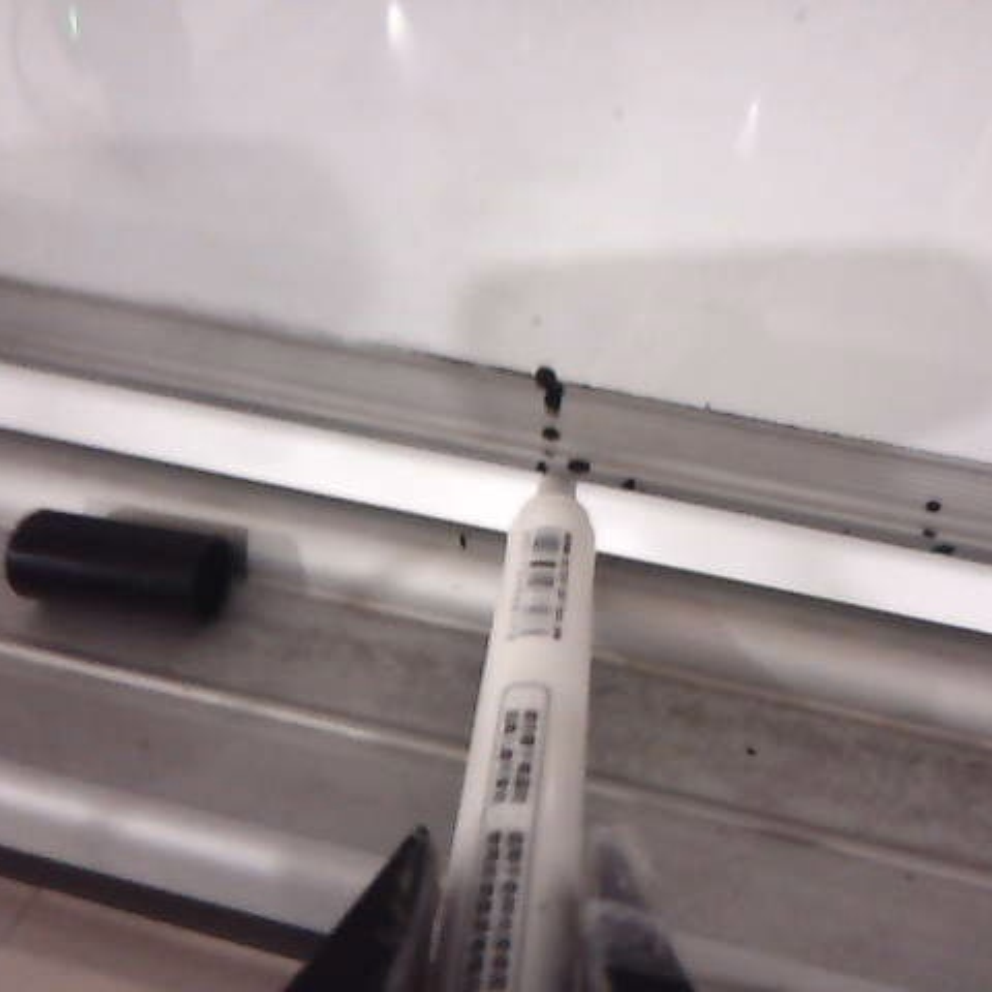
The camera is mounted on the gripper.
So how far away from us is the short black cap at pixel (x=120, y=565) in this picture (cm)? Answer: 15.6
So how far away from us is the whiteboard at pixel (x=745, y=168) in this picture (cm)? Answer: 12.4
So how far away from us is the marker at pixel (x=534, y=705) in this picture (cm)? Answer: 12.1
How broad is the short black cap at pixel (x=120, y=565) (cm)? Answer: 1.6
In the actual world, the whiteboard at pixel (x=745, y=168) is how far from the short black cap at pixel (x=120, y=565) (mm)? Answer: 117
